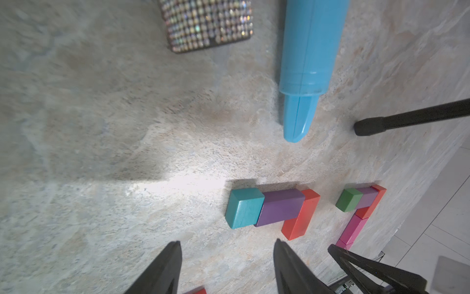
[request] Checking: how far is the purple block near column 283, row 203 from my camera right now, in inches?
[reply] 6.5 inches
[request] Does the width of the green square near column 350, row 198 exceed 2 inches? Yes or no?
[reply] No
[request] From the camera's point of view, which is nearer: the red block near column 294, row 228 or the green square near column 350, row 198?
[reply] The red block
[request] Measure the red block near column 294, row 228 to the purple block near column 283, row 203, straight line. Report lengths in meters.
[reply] 0.055 meters
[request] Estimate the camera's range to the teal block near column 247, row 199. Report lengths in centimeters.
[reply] 14.0 centimeters
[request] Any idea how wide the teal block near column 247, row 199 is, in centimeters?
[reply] 3.1 centimeters
